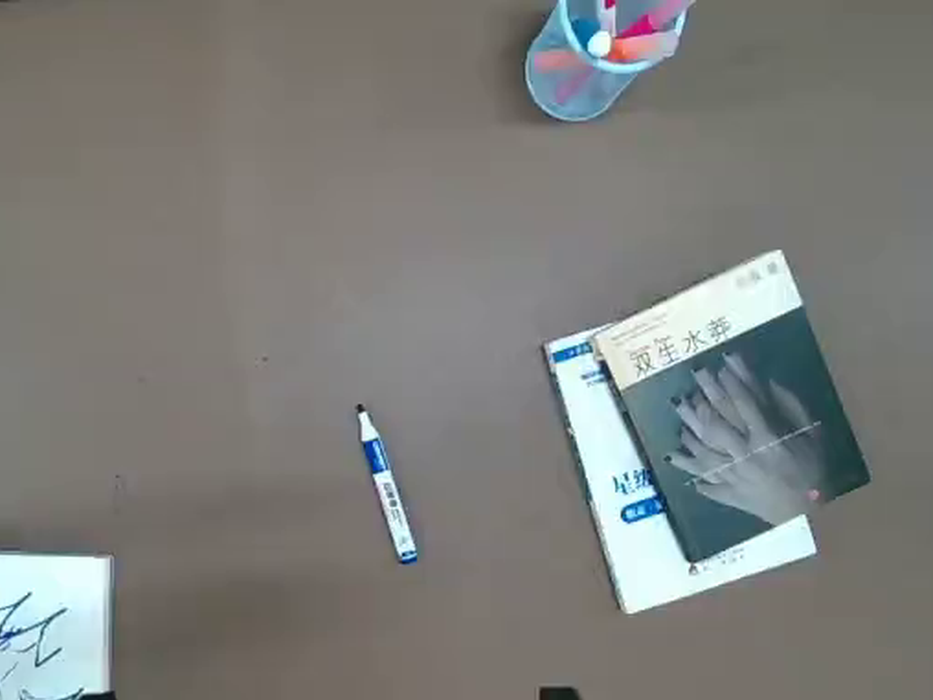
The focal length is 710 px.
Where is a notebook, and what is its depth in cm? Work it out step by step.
Position in the image: (722, 375)
Edges: (685, 290), (784, 520)
Size in the image = √((784 - 685)² + (520 - 290)²) = 250 px
True size ≈ 20.8 cm
Depth = focal length × true size / size in the image = 710 × 20.8 / 250 = 59.1 cm
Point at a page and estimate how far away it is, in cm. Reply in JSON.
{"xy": [15, 638], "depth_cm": 58.4}
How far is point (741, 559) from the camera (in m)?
0.60
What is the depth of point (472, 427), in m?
0.59
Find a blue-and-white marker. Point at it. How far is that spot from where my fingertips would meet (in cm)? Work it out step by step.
Where the fingertips would meet: at (336, 693), depth ≈ 15.6 cm
Blue-and-white marker: at (370, 440), depth ≈ 58.1 cm
Ahead = object depth - fingertip depth = 58.1 - 15.6 = 42.5 cm
Right of the fingertips ≈ 0.4 cm
Down from the fingertips ≈ -5.8 cm
Straight-line distance = √(ahead² + right² + down²) = √(42.5² + 0.4² + (-5.8)²) = 42.9 cm
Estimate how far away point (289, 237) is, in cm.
58.2
